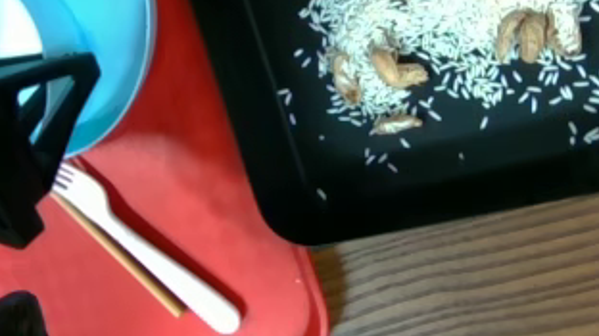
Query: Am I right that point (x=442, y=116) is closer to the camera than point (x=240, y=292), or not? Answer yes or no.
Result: yes
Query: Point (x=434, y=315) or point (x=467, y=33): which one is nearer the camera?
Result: point (x=467, y=33)
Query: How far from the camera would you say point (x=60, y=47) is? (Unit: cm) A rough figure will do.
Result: 34 cm
